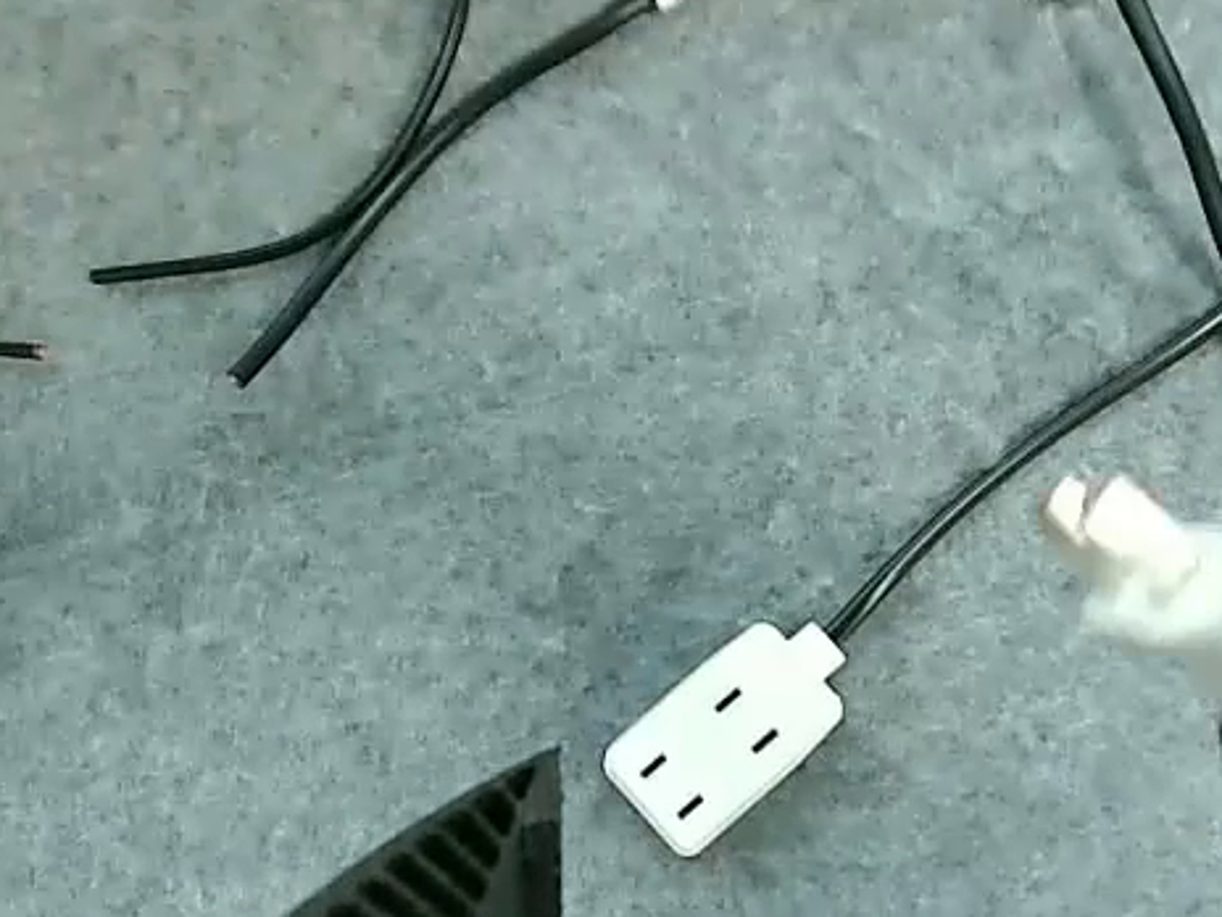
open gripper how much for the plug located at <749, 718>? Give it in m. roughly 0.030 meters
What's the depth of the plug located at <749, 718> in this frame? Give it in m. roughly 0.256 meters
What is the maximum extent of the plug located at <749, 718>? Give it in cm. roughly 5.6 centimeters
